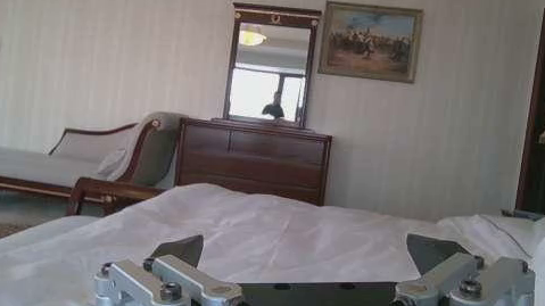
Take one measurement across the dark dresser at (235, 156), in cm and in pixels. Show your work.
Physical span ≈ 112.4 cm
Opposite edges: (177, 148), (326, 169)
Span in the image = sqrt((326 - 177)^2 + (169 - 148)^2) = 150 px
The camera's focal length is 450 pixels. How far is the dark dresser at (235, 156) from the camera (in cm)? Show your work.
Distance from the camera = focal length * physical span / span in the image = 450 * 112.4 / 150 = 337.2 cm
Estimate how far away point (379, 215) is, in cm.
175.6
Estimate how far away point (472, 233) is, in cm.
155.6
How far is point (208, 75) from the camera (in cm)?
379.9
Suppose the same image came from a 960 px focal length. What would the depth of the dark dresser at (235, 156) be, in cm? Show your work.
Distance from the camera = focal length * physical span / span in the image = 960 * 112.4 / 150 = 719.4 cm
